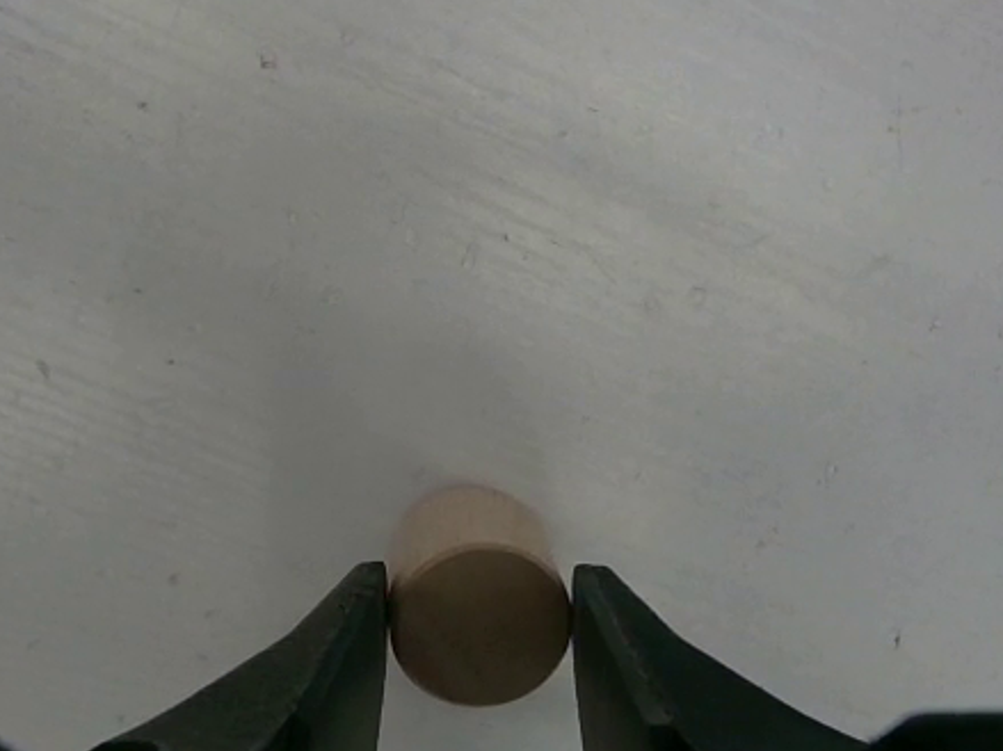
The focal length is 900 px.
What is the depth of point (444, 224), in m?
0.150
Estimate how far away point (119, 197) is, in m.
0.141
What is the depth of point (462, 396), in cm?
15.8
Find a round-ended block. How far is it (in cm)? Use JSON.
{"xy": [483, 624], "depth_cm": 13.9}
